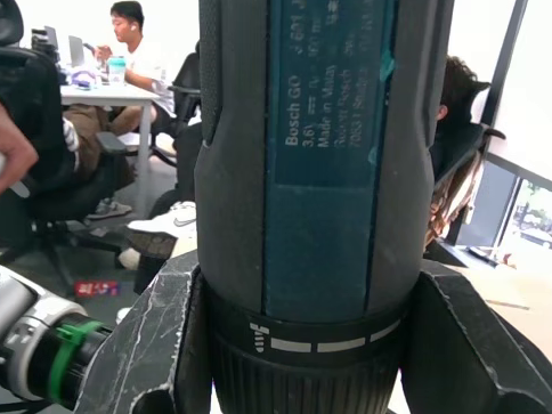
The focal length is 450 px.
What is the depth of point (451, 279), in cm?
7.5
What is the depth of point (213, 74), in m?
0.063
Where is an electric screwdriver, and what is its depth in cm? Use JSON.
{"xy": [324, 53], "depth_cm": 5.7}
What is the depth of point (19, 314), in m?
0.284
